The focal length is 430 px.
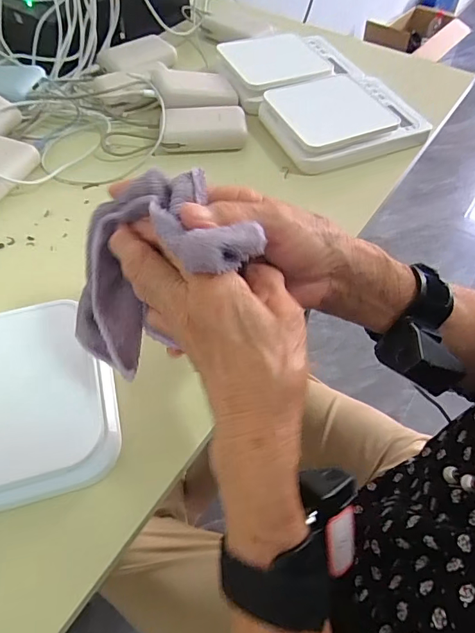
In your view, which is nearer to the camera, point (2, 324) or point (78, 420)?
point (78, 420)

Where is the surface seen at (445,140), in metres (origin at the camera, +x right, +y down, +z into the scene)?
(0.842, -0.715, 1.727)

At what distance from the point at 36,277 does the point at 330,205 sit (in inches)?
12.42

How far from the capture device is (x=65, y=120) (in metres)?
0.537

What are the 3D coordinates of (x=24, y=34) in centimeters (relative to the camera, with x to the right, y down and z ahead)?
(-28.3, -37.4, 56.5)

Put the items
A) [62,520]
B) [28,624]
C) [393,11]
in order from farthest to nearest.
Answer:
[393,11] → [62,520] → [28,624]

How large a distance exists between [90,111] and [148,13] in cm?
21.1

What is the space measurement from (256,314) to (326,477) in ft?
0.388

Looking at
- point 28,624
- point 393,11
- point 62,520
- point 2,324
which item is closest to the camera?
point 28,624

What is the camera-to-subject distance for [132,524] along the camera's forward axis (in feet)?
0.936

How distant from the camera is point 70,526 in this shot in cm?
28.9

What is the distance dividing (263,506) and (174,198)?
16.8 centimetres

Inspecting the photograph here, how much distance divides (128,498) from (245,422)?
13.5 cm

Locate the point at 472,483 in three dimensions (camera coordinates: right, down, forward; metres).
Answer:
(0.142, 0.101, 0.257)

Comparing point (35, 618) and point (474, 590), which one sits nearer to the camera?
point (474, 590)

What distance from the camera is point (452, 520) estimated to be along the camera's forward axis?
0.838ft

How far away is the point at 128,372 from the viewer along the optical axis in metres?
0.275

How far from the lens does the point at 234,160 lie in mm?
504

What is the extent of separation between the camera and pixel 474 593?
0.201 meters

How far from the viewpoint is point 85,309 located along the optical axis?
0.296 metres

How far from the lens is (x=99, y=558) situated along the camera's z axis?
27.8cm

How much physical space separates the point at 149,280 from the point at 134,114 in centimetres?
38.6

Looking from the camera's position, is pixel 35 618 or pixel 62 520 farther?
pixel 62 520
